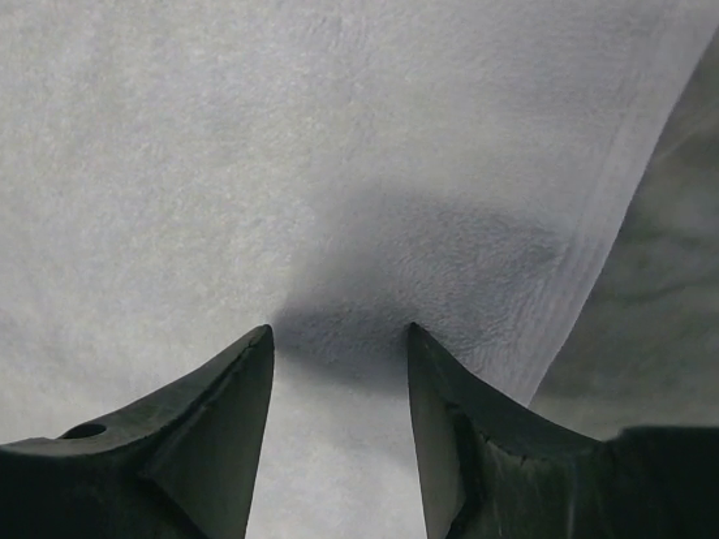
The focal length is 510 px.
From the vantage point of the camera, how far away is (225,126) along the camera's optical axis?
12.9cm

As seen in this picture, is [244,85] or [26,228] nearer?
[244,85]

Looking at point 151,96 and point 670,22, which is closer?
point 670,22

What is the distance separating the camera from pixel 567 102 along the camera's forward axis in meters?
0.112

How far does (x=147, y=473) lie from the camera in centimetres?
6.3

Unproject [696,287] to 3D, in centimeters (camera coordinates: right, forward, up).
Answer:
(8.5, 12.8, -0.4)

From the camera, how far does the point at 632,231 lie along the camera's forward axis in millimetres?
124

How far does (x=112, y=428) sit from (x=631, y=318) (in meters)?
0.126

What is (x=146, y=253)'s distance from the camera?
154mm

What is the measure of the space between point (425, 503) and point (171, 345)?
0.102 metres

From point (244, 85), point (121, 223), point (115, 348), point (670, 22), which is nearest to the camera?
point (670, 22)

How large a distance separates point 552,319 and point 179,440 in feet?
0.343

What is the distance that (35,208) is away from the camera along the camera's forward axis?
0.503 ft

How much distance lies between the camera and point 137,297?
164mm

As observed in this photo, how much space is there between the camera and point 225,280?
0.154 meters

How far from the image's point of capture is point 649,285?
131 millimetres

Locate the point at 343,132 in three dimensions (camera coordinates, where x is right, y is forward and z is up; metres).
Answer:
(-0.004, 0.125, 0.033)

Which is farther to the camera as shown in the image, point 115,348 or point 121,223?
point 115,348

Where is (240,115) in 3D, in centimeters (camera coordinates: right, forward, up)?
(-3.0, 12.7, 3.8)

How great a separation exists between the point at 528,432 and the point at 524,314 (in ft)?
0.231

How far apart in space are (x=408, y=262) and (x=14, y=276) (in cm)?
13.2

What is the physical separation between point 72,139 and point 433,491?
128 millimetres

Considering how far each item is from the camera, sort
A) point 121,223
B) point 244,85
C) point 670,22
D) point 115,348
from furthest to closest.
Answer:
1. point 115,348
2. point 121,223
3. point 244,85
4. point 670,22
